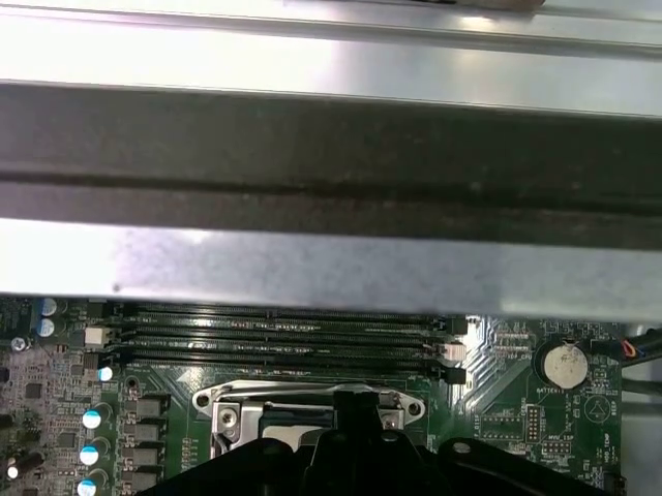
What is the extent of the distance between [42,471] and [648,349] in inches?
11.19

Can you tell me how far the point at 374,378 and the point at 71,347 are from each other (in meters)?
0.14

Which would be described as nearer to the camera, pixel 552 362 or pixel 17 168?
pixel 17 168

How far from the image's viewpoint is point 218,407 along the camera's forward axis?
177 mm

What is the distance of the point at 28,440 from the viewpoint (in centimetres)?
17.7

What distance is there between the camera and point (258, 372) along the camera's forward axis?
0.595ft

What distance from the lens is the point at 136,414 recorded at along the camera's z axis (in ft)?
0.59

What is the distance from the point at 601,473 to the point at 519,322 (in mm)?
77

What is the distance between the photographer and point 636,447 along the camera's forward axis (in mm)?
199

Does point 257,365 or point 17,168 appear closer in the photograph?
point 17,168

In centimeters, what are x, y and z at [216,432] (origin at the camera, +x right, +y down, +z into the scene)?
(-4.8, 7.8, 17.6)

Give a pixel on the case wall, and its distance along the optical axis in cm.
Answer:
(331, 133), 3.7 cm

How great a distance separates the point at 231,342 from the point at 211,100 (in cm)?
15.8

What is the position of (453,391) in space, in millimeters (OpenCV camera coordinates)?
(56, 62, 184)

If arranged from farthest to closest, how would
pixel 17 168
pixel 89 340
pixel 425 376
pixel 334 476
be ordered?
pixel 425 376, pixel 89 340, pixel 334 476, pixel 17 168

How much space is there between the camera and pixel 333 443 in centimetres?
10.6

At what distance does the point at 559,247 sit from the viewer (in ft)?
0.12

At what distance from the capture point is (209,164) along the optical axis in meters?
0.04
